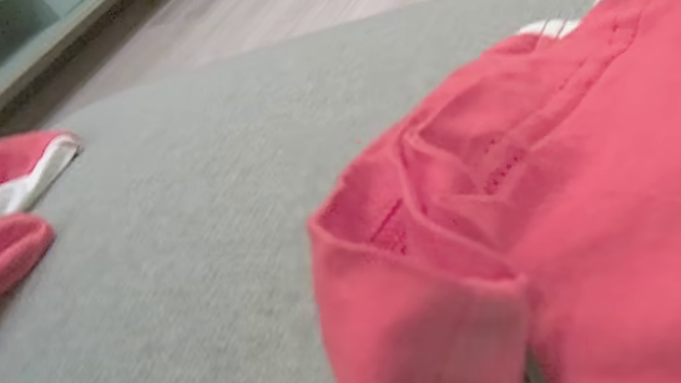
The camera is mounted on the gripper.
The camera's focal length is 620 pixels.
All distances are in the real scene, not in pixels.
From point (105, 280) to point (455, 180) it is 190mm.
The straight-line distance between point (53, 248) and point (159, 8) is 2238mm.
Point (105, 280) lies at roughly 271mm from the camera.
